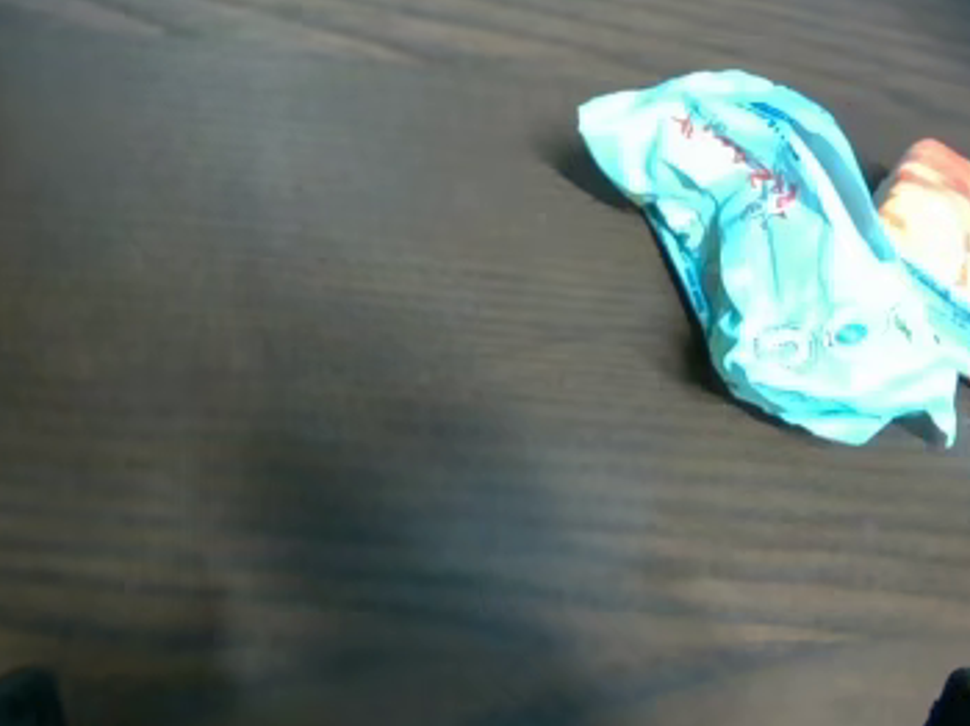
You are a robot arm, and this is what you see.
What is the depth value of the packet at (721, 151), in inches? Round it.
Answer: 9
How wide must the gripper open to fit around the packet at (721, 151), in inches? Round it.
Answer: 2
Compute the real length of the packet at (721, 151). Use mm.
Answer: 102
